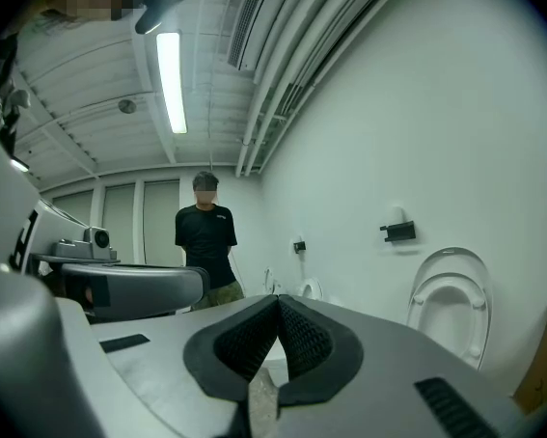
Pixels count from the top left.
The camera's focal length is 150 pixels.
farthest of the point at (321, 152) and the point at (396, 167) = the point at (321, 152)
the point at (174, 226) camera distance = 7.4 ft
depth to the black holder @ (400, 232) = 2.2 ft
